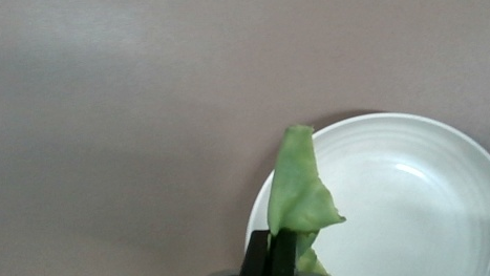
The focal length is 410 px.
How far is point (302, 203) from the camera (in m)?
0.168
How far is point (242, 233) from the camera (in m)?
0.312
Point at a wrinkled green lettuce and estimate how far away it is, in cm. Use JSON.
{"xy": [301, 208], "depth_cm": 16.7}
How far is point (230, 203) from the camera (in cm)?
31.1
